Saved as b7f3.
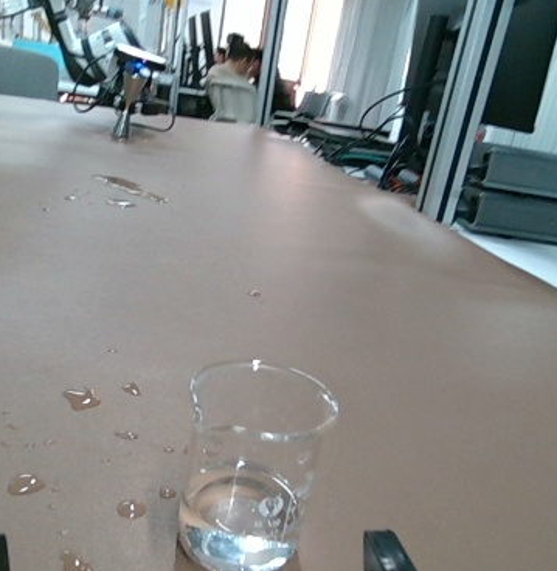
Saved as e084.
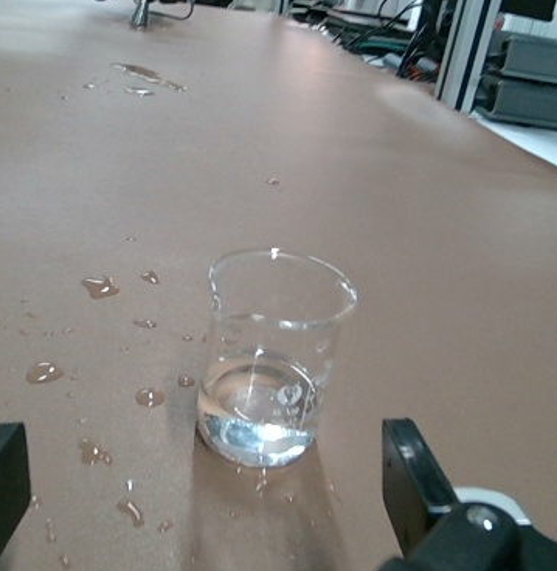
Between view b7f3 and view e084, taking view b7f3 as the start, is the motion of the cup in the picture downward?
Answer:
No
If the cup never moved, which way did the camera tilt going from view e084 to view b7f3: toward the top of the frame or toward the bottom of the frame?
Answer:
Toward the top of the frame
